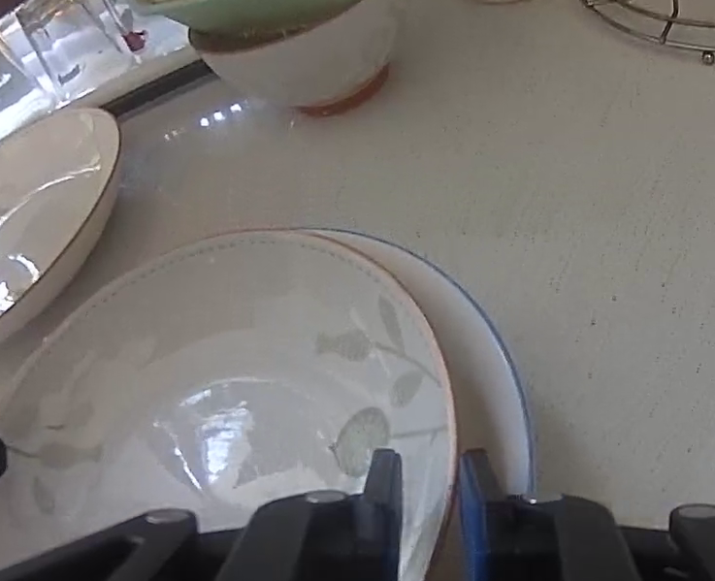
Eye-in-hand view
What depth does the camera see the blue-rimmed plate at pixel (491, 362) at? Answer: 18cm.
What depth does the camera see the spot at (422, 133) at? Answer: 32cm.
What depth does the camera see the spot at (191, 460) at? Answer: 21cm.
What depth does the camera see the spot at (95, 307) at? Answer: 23cm.
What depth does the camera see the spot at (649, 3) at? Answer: 32cm.
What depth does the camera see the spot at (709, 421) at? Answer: 19cm.
